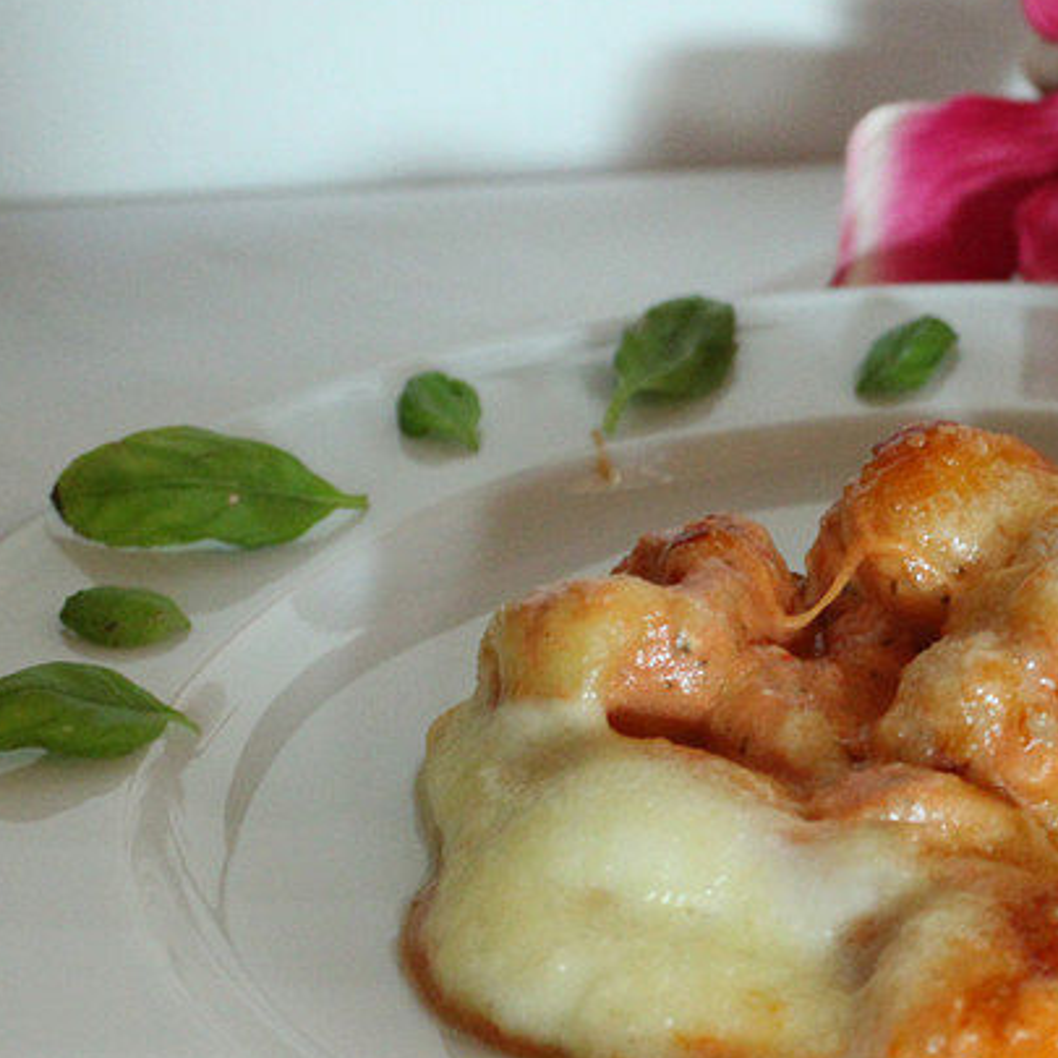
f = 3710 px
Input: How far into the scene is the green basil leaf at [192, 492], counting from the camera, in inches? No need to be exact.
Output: It's roughly 18 inches from the lens.
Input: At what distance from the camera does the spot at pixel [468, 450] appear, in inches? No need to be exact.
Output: 19 inches, roughly.
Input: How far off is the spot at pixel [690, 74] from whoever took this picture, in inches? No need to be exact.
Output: 25 inches or so.
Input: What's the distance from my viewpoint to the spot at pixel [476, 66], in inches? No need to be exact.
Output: Roughly 24 inches from the viewpoint.
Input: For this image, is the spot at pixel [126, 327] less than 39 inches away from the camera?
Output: yes
